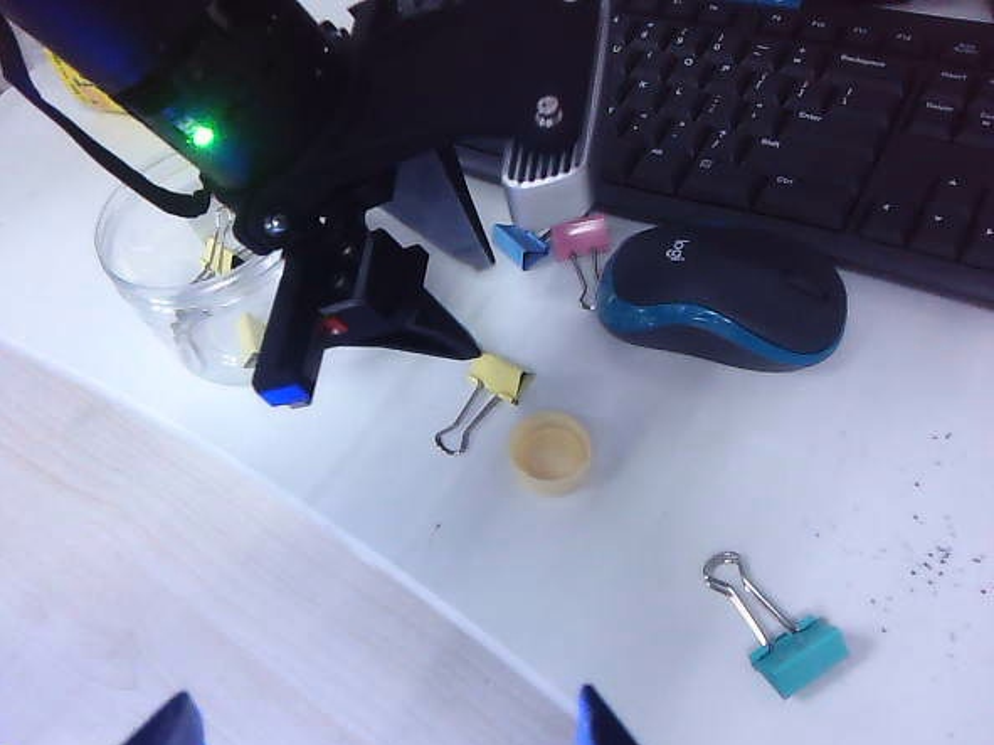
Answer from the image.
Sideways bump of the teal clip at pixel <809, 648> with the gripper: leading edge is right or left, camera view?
right
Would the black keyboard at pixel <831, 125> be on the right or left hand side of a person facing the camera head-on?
left
